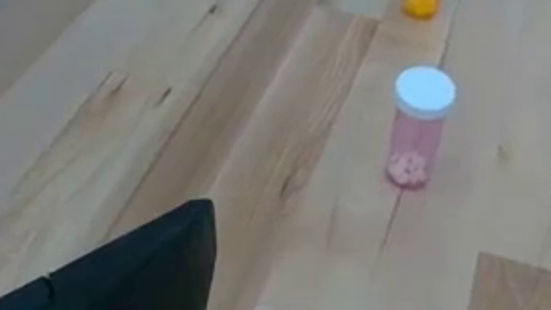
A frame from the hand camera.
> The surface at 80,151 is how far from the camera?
About 32.5 centimetres.
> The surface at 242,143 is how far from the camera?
About 32.6 centimetres.
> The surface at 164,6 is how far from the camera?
About 39.9 centimetres.
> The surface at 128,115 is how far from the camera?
About 34.1 centimetres.
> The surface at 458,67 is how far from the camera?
About 35.7 centimetres.
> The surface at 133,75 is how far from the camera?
About 36.0 centimetres.
